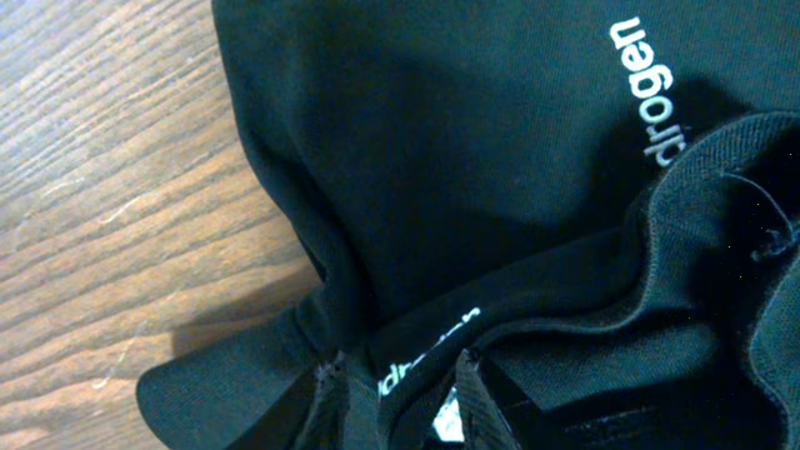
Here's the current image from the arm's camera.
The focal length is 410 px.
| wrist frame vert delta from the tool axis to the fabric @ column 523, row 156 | up 3.6 cm |
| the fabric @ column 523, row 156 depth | 12.5 cm |
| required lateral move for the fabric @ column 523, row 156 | right |
